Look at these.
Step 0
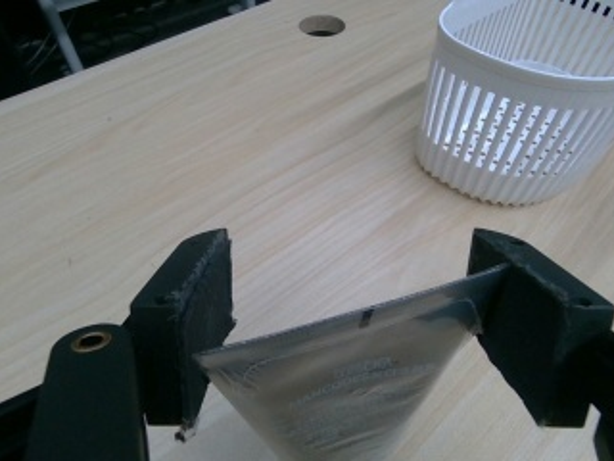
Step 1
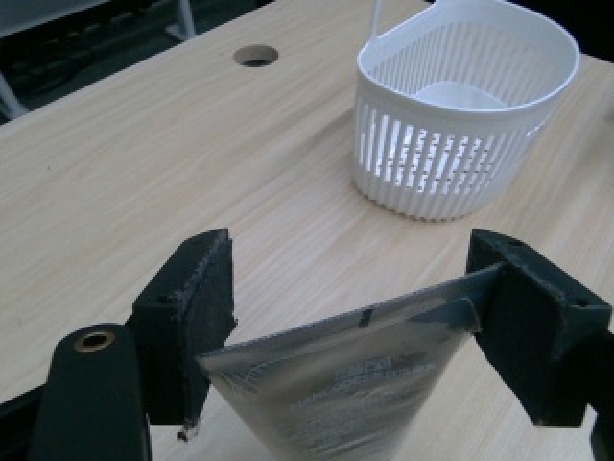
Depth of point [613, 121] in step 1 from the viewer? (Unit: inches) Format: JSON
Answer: {"result_in": 15.2}
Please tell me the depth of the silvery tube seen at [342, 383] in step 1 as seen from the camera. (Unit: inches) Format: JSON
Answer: {"result_in": 3.0}
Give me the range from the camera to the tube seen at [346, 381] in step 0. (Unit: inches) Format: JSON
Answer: {"result_in": 3.1}
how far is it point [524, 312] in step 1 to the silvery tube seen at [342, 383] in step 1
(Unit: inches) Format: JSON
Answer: {"result_in": 1.4}
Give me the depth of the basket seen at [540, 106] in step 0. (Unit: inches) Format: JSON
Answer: {"result_in": 8.4}
